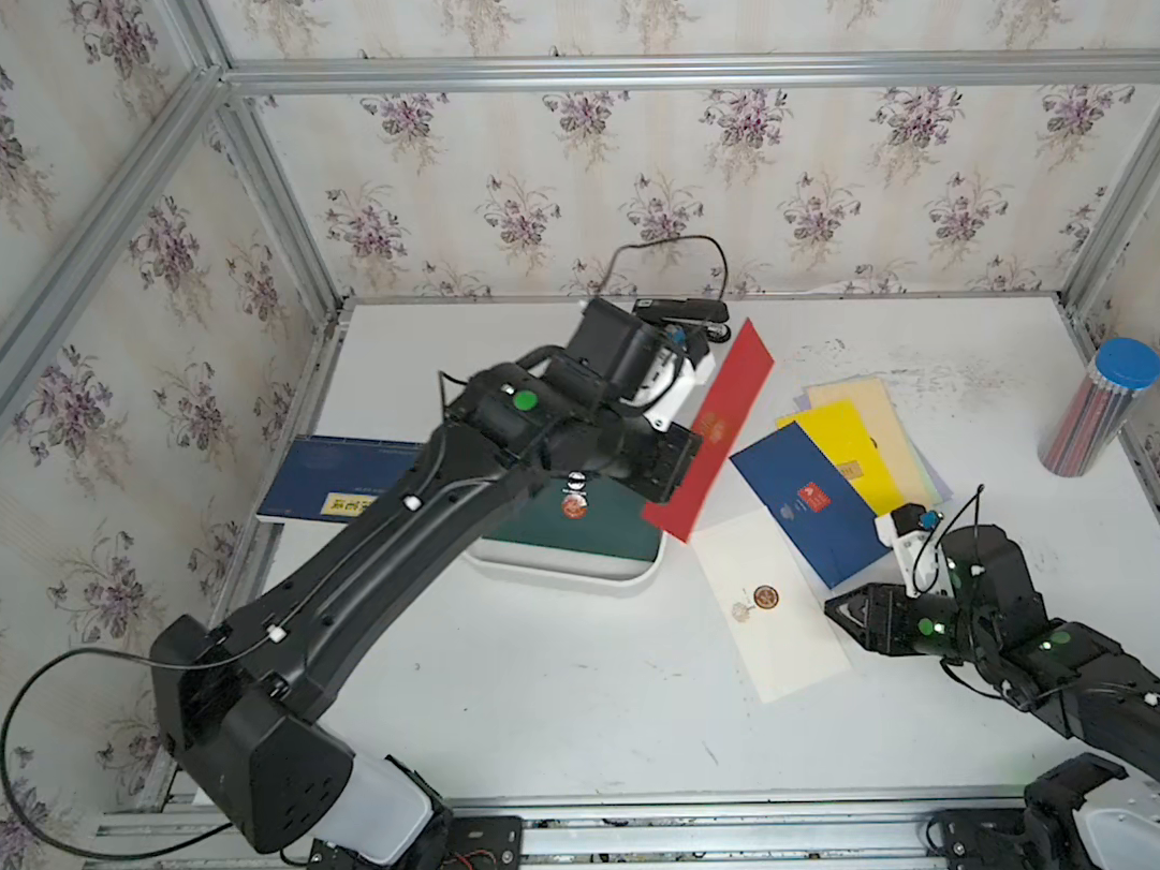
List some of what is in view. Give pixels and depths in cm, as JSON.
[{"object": "blue-lidded pencil tube", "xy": [1083, 425], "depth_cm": 95.3}]
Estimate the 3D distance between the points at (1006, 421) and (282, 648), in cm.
96.1
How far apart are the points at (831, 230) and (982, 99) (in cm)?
27.3
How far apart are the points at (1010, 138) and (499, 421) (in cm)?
88.5
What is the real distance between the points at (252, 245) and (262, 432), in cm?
26.0
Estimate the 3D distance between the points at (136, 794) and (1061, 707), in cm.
90.7
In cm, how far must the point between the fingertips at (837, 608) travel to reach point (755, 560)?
13.1
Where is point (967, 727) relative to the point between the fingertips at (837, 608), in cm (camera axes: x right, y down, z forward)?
13.4, 12.0, -2.0
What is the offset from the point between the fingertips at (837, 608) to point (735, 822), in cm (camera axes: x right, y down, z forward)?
-11.6, 19.3, -6.7
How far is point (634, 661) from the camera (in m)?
0.874
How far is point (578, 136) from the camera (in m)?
1.068
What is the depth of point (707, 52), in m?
0.979
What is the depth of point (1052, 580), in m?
0.943
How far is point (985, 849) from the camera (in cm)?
74.9
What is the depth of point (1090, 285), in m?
1.229
